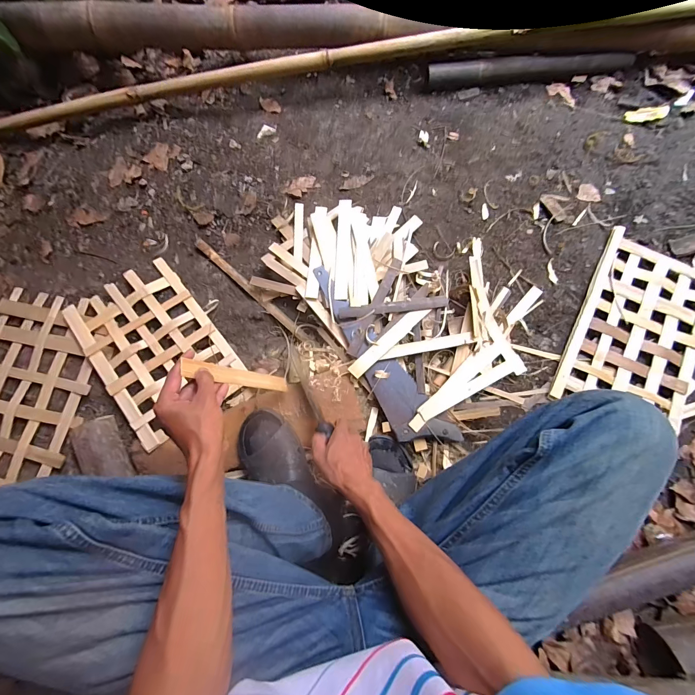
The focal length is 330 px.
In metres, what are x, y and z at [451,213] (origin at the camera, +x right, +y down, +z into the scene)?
(0.232, -0.300, 0.748)

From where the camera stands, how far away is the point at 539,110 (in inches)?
31.10

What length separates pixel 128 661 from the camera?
0.31 m

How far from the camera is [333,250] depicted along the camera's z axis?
712 millimetres

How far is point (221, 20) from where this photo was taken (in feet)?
2.43

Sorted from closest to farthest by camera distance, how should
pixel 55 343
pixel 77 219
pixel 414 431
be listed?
pixel 414 431
pixel 55 343
pixel 77 219

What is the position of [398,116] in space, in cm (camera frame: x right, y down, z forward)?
(12.2, -55.1, 80.0)

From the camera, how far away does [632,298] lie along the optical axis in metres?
0.67

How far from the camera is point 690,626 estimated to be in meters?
0.53

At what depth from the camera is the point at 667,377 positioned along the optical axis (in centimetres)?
64.4

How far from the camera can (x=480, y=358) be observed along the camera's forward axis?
0.66m

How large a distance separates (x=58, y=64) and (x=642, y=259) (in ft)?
4.77

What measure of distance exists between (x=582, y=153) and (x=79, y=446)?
47.69 inches

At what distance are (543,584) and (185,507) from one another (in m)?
0.38

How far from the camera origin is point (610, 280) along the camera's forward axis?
26.76 inches

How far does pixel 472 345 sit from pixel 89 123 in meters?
1.06

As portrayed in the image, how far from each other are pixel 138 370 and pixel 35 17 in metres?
0.81

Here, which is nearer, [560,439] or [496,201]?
[560,439]

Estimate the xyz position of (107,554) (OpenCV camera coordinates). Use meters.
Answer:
(-0.232, 0.200, 0.323)

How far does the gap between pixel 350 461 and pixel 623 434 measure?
0.32m

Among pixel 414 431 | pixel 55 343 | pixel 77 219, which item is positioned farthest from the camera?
pixel 77 219

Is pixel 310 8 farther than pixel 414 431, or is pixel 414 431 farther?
pixel 310 8
